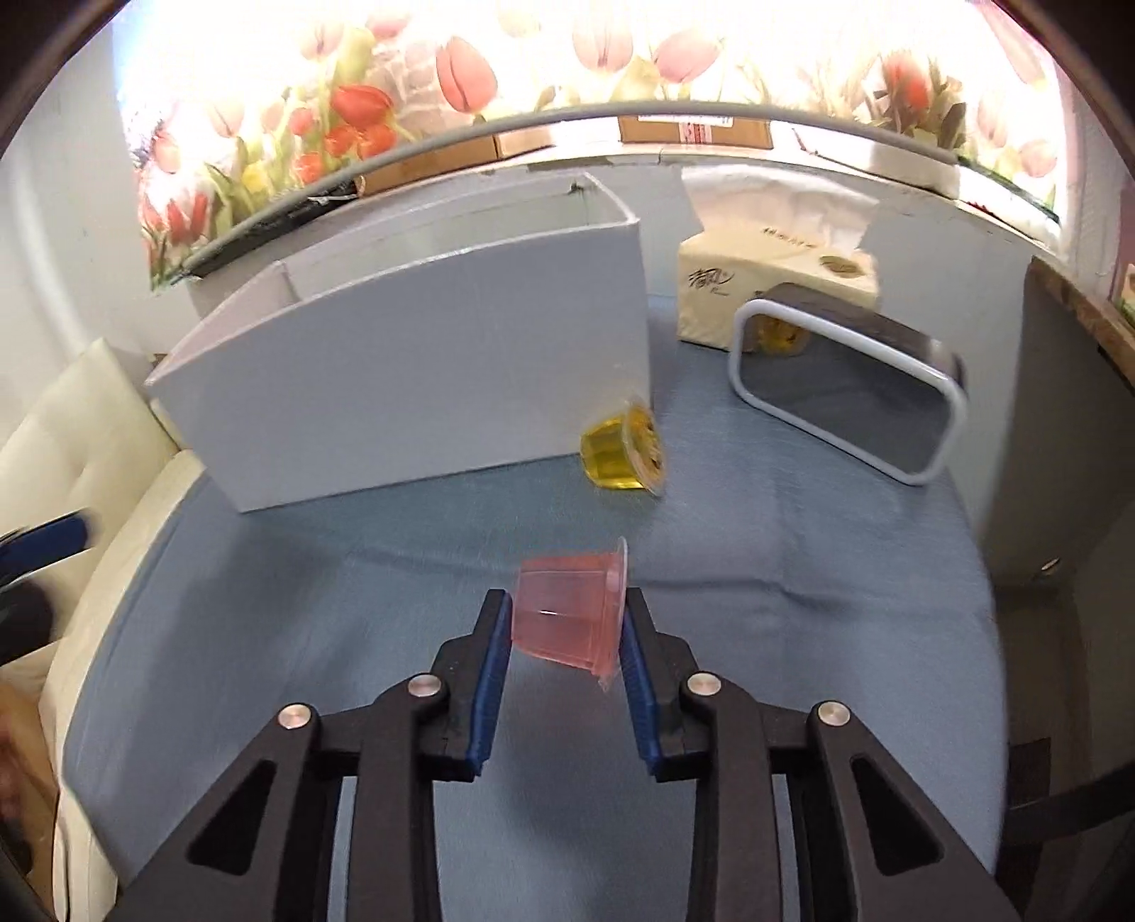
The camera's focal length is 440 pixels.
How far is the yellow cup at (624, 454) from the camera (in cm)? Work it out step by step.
True size ~ 3.9 cm
Opposite edges: (584, 468), (660, 443)
Size in the image = sqrt((660 - 584)**2 + (468 - 443)**2) = 80 px
Depth = focal length * true size / size in the image = 440 * 3.9 / 80 = 21.4 cm
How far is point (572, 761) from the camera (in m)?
0.134
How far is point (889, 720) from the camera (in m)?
0.115
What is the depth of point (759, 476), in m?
0.206
